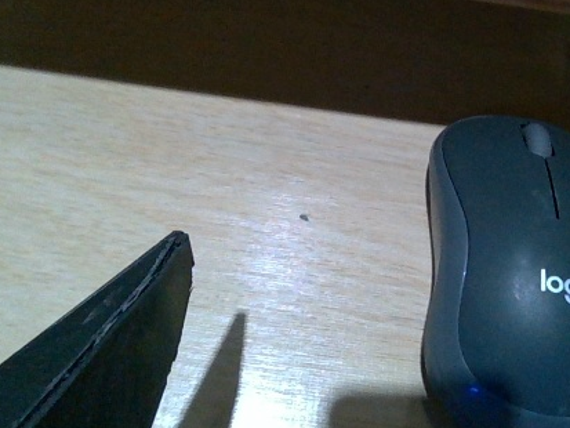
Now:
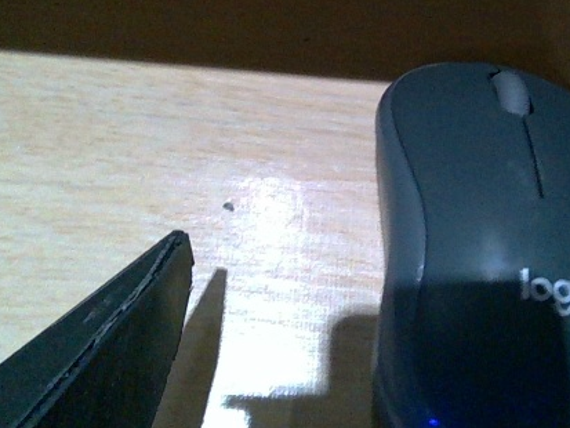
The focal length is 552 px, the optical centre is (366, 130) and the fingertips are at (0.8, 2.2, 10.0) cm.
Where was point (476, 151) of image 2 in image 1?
[505, 181]
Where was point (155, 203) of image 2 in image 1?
[245, 211]
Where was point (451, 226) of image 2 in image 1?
[488, 238]
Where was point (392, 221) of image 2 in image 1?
[443, 234]
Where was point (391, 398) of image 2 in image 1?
[436, 365]
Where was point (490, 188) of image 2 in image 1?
[519, 210]
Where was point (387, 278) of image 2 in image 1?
[435, 277]
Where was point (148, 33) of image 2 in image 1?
[238, 77]
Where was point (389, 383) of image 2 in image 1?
[435, 353]
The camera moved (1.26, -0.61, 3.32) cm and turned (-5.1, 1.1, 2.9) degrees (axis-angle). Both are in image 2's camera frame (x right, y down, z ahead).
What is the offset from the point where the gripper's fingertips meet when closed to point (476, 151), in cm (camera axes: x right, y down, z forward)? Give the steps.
Match in image 1: (505, 181)
Lens distortion: small
With the camera's turn undone = (505, 181) rotated by (5.1, -1.1, -2.9) degrees = (494, 125)
Parallax in y = 125 − 151 = -26 px
Pixels from centre = 125 − 130 = -5 px
Depth = (focal length × move down − pixels from centre × move ahead) / parallax = (552 × (-0.61) − (-5) × 3.32) / (-26) = (-336.72 − (-16.6)) / (-26) = -320.12 / (-26) = 12.3 cm
Right of the camera = (x − centre x) × depth / focal length = (476 − 366) × 12.3 / 552 = 2.5 cm
Down from the camera = (y − centre y) × depth / focal length = (151 − 130) × 12.3 / 552 = 0.5 cm
From the fingertips = (right, down, depth) − fingertips = (2.5, 0.5, 12.3) − (0.8, 2.2, 10.0) = (1.7, -1.7, 2.3) cm
Would closing now pinch that exact spot? no
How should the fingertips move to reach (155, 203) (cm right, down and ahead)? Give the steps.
Match in image 1: (245, 211)
Lens distortion: small
With the camera's turn undone = (245, 211) rotated by (5.1, -1.1, -2.9) degrees = (238, 168)
Parallax in x = 238 − 155 = 83 px
Pixels from centre = 238 − 366 = -128 px
Depth = (focal length × move right − pixels from centre × move ahead) / parallax = (552 × 1.26 − (-128) × 3.32) / 83 = (695.52 − (-424.96)) / 83 = 1120.48 / 83 = 13.5 cm
Right of the camera = (x − centre x) × depth / focal length = (155 − 366) × 13.5 / 552 = -5.2 cm
Down from the camera = (y − centre y) × depth / focal length = (203 − 130) × 13.5 / 552 = 1.8 cm
From the fingertips = (right, down, depth) − fingertips = (-5.2, 1.8, 13.5) − (0.8, 2.2, 10.0) = (-6.0, -0.4, 3.5) cm
Would closing now pinch that exact spot? no
